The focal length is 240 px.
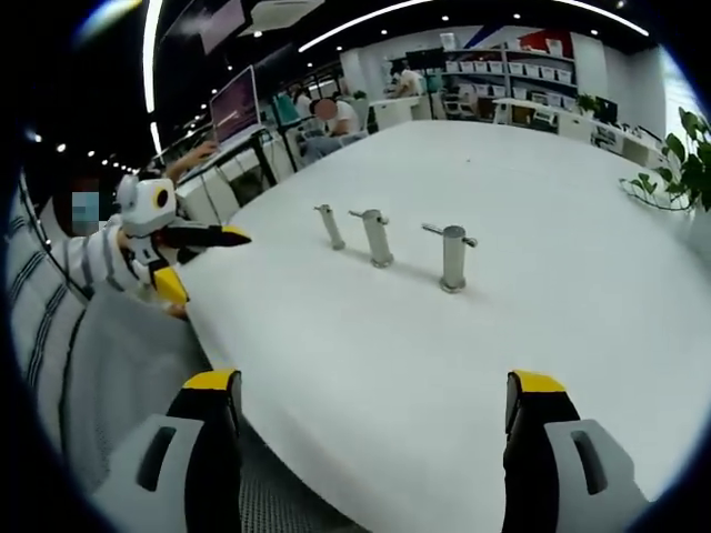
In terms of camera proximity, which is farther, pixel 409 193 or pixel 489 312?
pixel 409 193

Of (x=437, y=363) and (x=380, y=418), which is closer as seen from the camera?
(x=380, y=418)

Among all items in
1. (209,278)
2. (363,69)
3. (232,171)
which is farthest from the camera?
(363,69)

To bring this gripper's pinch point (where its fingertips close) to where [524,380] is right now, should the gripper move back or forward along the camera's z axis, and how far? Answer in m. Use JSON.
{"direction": "back", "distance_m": 0.050}

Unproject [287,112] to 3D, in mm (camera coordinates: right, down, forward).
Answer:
(-644, -1287, 1516)

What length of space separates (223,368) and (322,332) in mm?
123

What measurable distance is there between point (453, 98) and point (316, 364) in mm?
4780

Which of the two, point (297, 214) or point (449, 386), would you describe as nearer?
point (449, 386)

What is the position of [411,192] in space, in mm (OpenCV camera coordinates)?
(77, -136, 385)

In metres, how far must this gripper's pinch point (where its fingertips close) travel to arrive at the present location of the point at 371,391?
0.05

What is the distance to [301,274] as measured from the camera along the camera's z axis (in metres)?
0.29

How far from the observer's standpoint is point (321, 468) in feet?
0.41

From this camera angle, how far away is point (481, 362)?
6.30 inches

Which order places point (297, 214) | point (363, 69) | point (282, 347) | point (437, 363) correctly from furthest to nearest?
point (363, 69) > point (297, 214) > point (282, 347) > point (437, 363)

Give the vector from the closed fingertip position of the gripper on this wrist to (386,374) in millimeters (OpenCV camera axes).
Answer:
(11, 20, 49)

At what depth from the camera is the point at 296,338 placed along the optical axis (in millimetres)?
220

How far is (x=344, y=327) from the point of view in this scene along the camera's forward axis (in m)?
0.22

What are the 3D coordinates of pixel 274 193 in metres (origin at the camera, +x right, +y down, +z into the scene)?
(-0.243, -0.206, 0.567)

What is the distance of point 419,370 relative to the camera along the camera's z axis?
17.0 centimetres

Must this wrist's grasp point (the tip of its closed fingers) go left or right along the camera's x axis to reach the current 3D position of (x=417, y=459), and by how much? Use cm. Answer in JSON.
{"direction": "right", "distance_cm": 3.0}

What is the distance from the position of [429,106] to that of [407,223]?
403.7 cm

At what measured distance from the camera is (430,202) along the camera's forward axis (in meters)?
0.35

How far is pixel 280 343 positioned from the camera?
0.716 feet

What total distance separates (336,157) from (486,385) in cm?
72.7

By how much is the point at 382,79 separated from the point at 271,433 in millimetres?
6195

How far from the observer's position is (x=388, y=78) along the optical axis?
4.16 meters

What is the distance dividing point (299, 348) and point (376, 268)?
0.399ft
